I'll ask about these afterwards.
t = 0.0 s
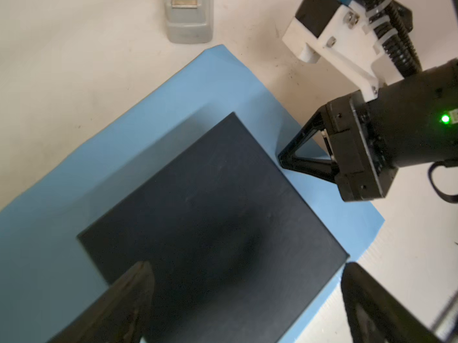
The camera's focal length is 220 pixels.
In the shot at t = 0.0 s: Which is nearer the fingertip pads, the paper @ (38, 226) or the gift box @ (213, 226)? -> the gift box
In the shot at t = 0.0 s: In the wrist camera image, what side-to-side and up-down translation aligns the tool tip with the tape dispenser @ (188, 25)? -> left 6.3 centimetres and up 9.7 centimetres
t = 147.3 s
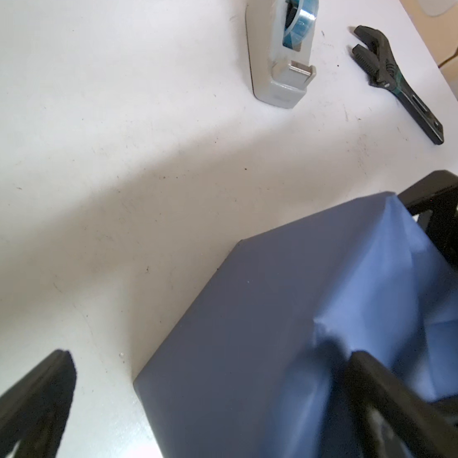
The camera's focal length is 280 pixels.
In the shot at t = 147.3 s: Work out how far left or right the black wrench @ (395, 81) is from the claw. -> right 26.1 centimetres
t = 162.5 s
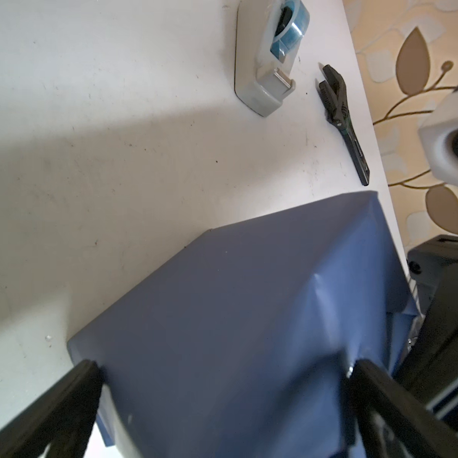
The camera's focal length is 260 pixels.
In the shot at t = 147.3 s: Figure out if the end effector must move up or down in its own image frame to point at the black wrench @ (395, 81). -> up
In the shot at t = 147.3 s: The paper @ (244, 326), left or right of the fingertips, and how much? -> right 1.7 centimetres
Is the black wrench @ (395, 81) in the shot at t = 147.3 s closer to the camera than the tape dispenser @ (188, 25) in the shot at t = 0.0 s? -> no
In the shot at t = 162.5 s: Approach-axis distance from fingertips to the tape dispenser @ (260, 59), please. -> 23.0 centimetres
